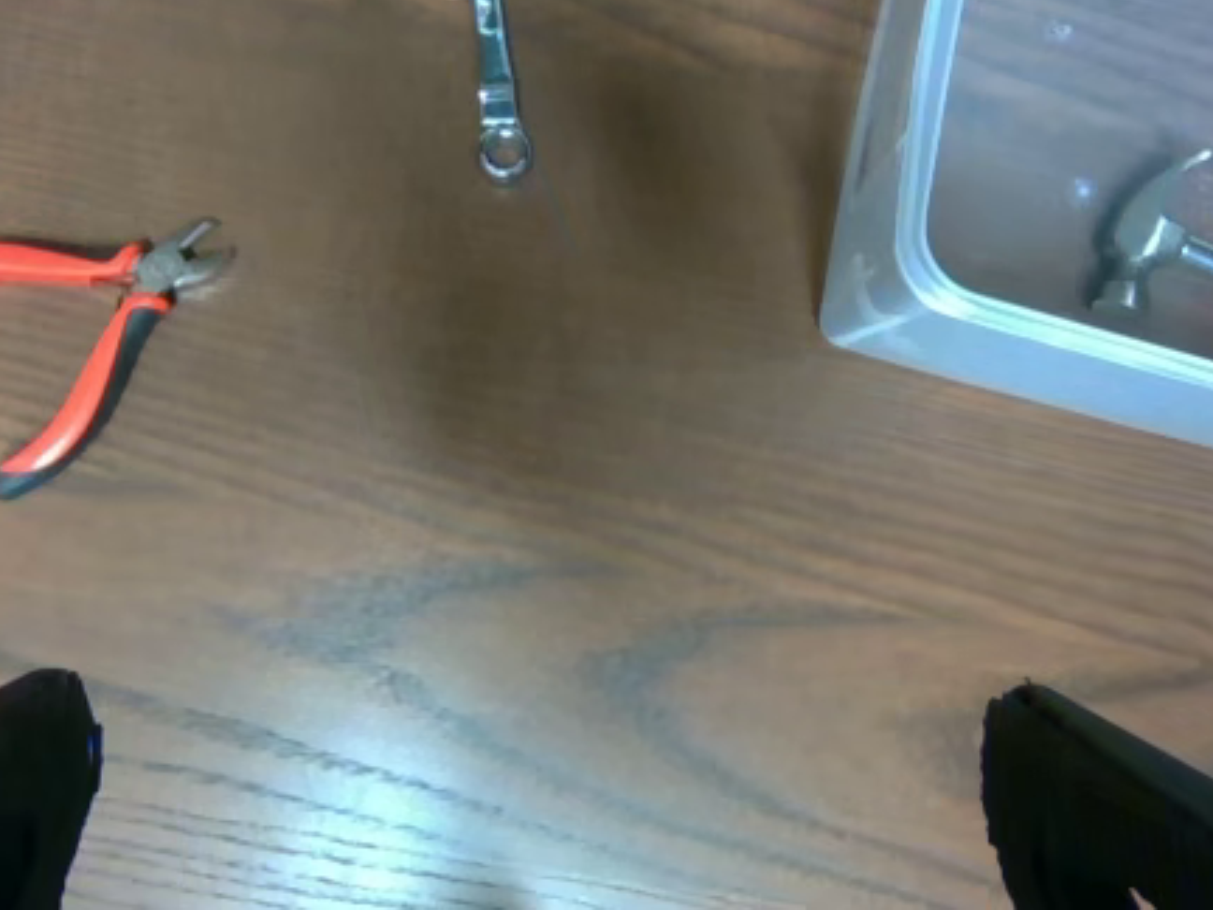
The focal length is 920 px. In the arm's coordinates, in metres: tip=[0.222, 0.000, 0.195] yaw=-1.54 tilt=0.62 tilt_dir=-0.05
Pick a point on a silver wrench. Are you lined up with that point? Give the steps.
Silver wrench: pixel (501, 127)
Spot straight below the gripper: (501, 612)
Gap right in the picture: about -0.004 m
Gap up in the picture: about 0.165 m
Picture right, in the arm's axes = (cos(yaw), sin(yaw)) = (cos(-1.54), sin(-1.54)) = (0.031, -1.000)
Picture up, in the arm's axes = (-sin(yaw), cos(yaw)) = (1.000, 0.031)
Move = gap right * picture right + gap up * picture up = -0.004 * (0.031, -1.000) + 0.165 * (1.000, 0.031) = (0.165, 0.009) m
Target = tip + move = (0.222, 0.000) + (0.165, 0.009) = (0.387, 0.009) m
Length of the move = sqrt(0.165^2 + 0.009^2) = 0.165 m
Lined up (within 0.02 m)? 0.165 >= 0.02, so no
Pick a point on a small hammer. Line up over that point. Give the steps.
Small hammer: pixel (1149, 240)
Spot straight below the gripper: (501, 612)
Gap right in the picture: about 0.221 m
Gap up in the picture: about 0.129 m
Picture right, in the arm's axes = (cos(yaw), sin(yaw)) = (cos(-1.54), sin(-1.54)) = (0.031, -1.000)
Picture up, in the arm's axes = (-sin(yaw), cos(yaw)) = (1.000, 0.031)
Move = gap right * picture right + gap up * picture up = 0.221 * (0.031, -1.000) + 0.129 * (1.000, 0.031) = (0.136, -0.217) m
Target = tip + move = (0.222, 0.000) + (0.136, -0.217) = (0.358, -0.217) m
Length of the move = sqrt(0.136^2 + (-0.217)^2) = 0.256 m
Lined up already (within 0.02 m)? 0.256 >= 0.02, so no
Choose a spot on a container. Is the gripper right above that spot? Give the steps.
Container: pixel (1118, 35)
Spot straight below the gripper: (501, 612)
Gap right in the picture: about 0.225 m
Gap up in the picture: about 0.213 m
Picture right, in the arm's axes = (cos(yaw), sin(yaw)) = (cos(-1.54), sin(-1.54)) = (0.031, -1.000)
Picture up, in the arm's axes = (-sin(yaw), cos(yaw)) = (1.000, 0.031)
Move = gap right * picture right + gap up * picture up = 0.225 * (0.031, -1.000) + 0.213 * (1.000, 0.031) = (0.220, -0.218) m
Target = tip + move = (0.222, 0.000) + (0.220, -0.218) = (0.442, -0.218) m
Length of the move = sqrt(0.220^2 + (-0.218)^2) = 0.310 m
Lined up (within 0.02 m)? 0.310 >= 0.02, so no
